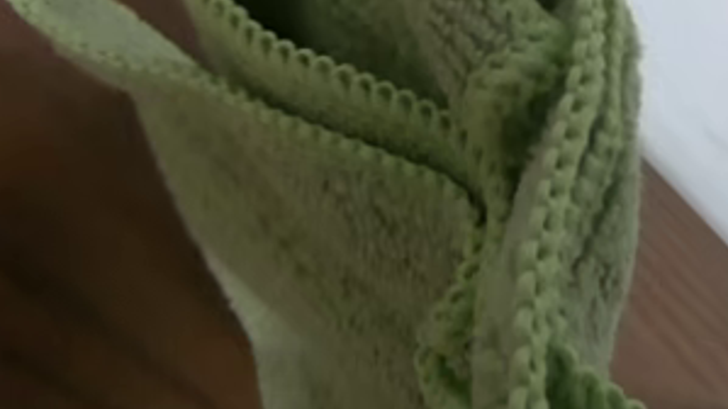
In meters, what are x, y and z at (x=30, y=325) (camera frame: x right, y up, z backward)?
(-0.068, -0.025, -0.181)

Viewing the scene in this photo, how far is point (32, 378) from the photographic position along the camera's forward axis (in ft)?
0.594

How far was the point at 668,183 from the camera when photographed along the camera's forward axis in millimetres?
327

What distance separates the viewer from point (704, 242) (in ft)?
1.089

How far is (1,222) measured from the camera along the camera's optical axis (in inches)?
7.01

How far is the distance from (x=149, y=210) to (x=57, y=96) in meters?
0.032

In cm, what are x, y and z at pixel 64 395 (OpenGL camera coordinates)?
(-6.2, -4.0, -18.4)

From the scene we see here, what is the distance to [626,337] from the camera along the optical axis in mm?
297

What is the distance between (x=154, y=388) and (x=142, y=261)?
0.029 m

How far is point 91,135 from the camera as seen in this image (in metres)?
0.188

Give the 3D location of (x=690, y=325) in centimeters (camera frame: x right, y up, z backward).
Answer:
(13.9, -5.2, -32.2)

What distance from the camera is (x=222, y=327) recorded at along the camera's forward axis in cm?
20.4

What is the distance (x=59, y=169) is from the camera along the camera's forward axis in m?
0.184

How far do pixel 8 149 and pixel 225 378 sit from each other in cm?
7.2

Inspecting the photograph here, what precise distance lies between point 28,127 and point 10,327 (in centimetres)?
4.1

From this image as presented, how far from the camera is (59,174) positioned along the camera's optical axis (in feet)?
0.604
